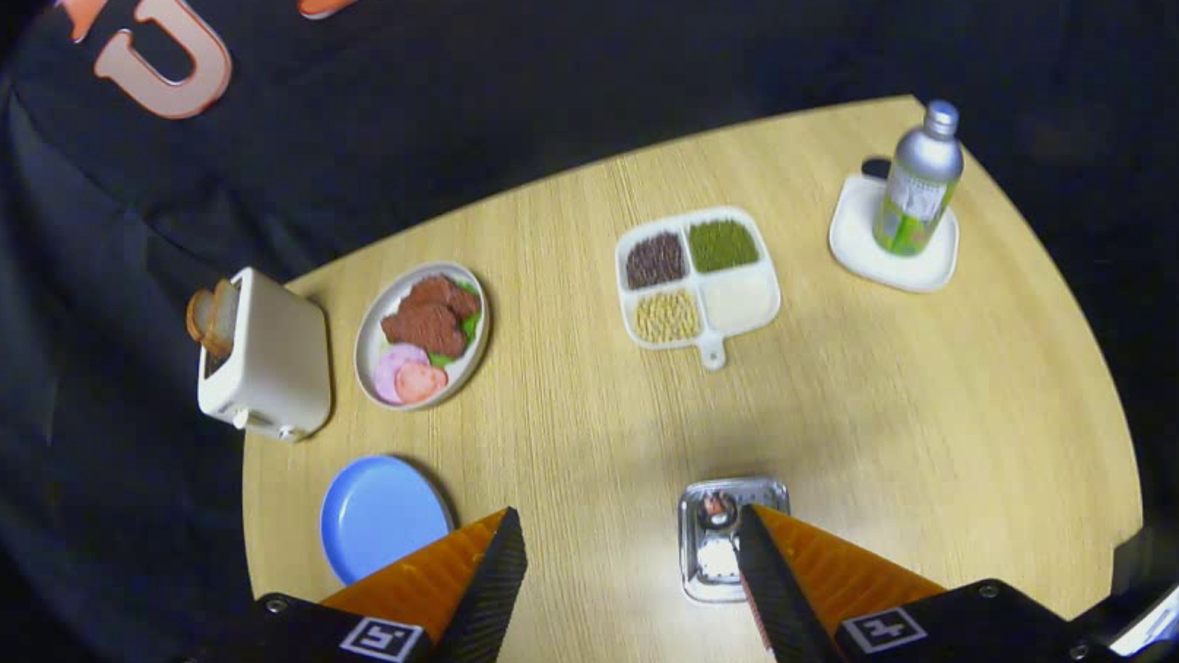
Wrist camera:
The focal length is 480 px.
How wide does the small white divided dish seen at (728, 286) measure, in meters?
0.155 meters

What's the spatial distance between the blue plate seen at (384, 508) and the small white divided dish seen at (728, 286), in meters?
0.438 meters

